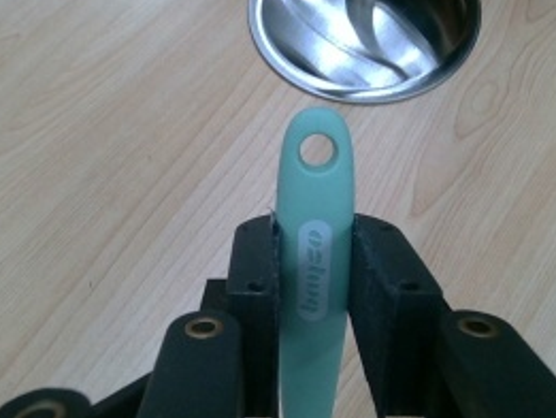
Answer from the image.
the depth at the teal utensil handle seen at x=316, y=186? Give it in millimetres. ~99 millimetres
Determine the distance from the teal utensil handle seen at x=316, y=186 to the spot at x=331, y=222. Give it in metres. ~0.009 metres
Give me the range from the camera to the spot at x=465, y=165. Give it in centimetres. ~26.3 centimetres
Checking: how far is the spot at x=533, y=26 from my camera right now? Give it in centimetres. ~29.5 centimetres
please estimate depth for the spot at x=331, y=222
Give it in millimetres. ~102 millimetres
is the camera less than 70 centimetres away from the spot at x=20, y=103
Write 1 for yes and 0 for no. 1
